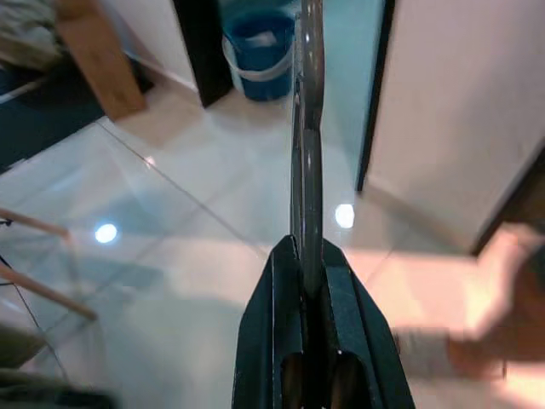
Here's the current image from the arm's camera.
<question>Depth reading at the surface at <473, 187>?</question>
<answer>79.5 cm</answer>
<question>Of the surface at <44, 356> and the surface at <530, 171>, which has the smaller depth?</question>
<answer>The surface at <530, 171></answer>
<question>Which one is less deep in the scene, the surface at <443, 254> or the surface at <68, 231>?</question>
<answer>The surface at <443, 254></answer>
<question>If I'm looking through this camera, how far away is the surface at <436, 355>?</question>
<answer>77.1 cm</answer>
